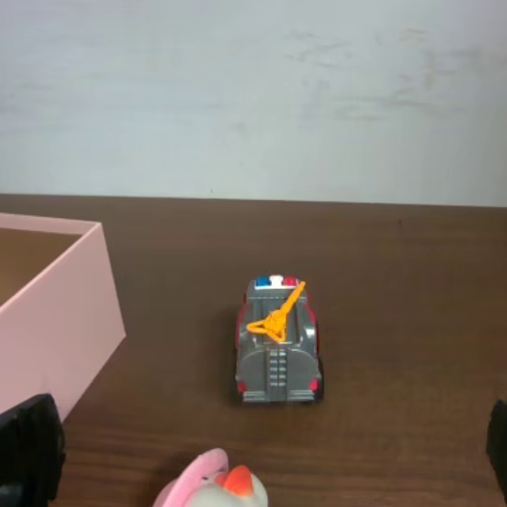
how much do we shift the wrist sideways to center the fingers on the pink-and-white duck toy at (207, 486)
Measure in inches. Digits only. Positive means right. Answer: -1.4
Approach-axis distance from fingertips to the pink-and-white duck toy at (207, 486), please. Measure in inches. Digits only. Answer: 3.2
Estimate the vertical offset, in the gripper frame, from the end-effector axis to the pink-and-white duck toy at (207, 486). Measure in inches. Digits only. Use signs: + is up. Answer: -4.9
